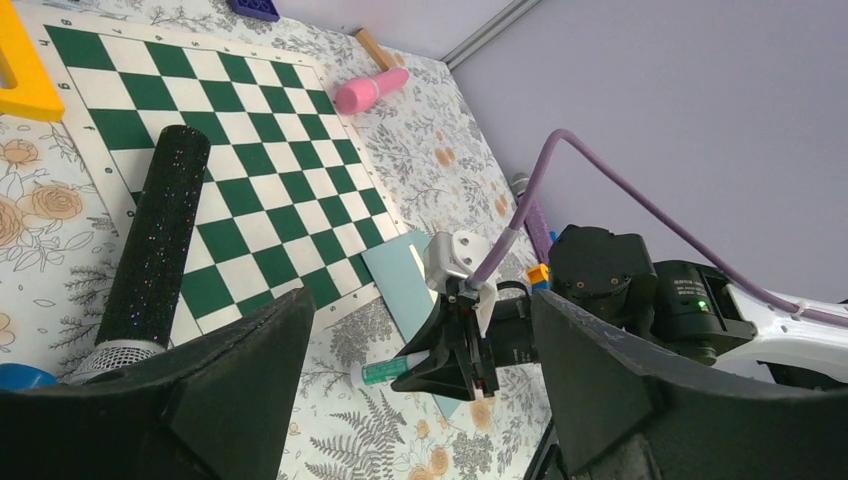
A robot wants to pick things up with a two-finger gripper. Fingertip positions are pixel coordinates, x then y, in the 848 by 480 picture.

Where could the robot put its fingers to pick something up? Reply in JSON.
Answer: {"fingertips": [[341, 75], [365, 127]]}

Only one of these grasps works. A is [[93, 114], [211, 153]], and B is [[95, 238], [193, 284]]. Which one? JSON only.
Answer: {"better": "B", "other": "off_balance"}

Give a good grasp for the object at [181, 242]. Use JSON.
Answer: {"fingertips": [[105, 229], [193, 258]]}

